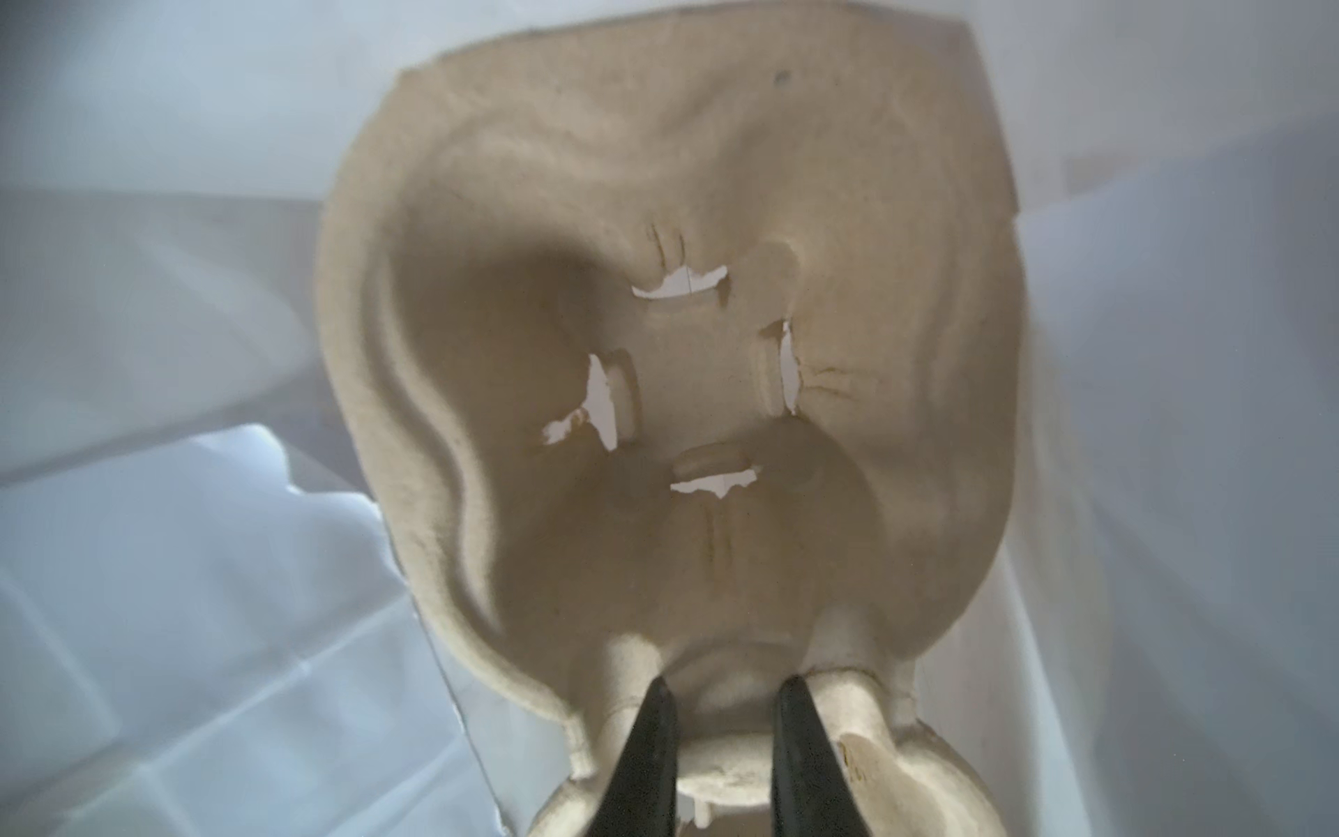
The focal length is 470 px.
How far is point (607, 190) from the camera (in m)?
0.07
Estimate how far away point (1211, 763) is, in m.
0.17
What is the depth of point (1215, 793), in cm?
17.6
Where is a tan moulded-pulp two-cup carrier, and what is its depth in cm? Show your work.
Pixel: (667, 263)
Edge pixels: (348, 421), (1014, 418)
Apparent span = sqrt((1014 - 348)**2 + (421 - 418)**2) = 666 px
Real span ~ 11.8 cm
Distance = focal length * real span / apparent span = 470 * 11.8 / 666 = 8.3 cm
